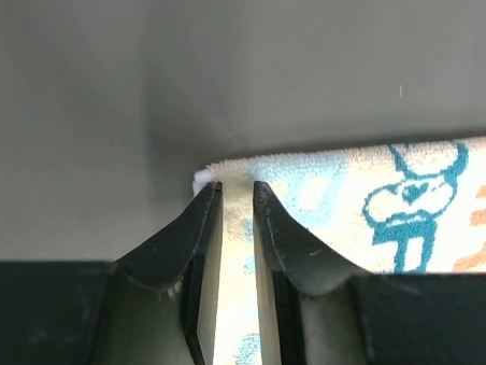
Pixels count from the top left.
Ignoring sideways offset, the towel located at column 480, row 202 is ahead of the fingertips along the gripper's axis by 2.7 centimeters.
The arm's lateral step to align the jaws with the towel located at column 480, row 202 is 12.0 centimeters to the right.
